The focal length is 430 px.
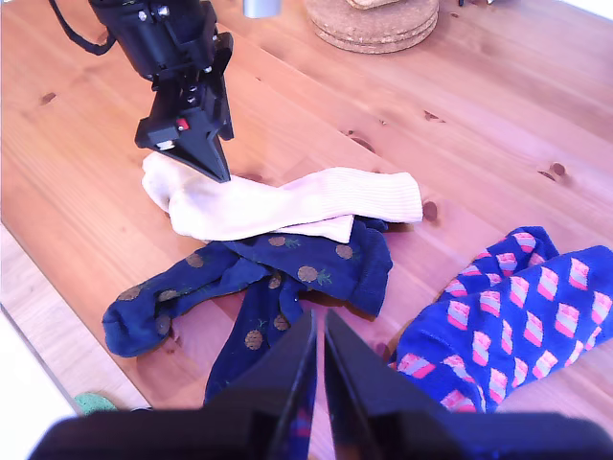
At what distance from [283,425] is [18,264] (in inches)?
16.42

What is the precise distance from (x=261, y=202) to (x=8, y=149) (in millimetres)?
312

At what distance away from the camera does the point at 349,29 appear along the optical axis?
1.811 ft

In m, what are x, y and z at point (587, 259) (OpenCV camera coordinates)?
(0.212, 0.021, 0.337)

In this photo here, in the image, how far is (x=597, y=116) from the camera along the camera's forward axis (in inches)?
19.60

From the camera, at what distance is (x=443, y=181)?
447 mm

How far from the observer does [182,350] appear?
1.157 ft

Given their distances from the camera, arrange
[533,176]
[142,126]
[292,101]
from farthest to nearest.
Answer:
1. [292,101]
2. [533,176]
3. [142,126]

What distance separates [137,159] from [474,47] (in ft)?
1.467

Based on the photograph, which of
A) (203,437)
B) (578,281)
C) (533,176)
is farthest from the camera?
(533,176)

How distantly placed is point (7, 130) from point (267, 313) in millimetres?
392

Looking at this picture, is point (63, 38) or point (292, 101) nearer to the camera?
point (292, 101)

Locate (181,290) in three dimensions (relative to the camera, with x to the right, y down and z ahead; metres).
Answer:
(-0.104, 0.046, 0.342)

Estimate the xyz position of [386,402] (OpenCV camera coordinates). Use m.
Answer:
(0.014, 0.031, 0.080)

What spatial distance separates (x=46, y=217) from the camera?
16.88 inches

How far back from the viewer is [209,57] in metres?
0.290

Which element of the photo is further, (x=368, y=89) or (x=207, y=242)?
(x=368, y=89)

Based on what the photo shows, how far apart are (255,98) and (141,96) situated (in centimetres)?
13.8

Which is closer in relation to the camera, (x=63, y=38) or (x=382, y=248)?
(x=382, y=248)

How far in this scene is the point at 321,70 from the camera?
1.812ft

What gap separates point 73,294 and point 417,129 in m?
0.385

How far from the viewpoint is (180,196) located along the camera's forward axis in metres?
0.387

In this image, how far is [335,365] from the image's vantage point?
0.332ft
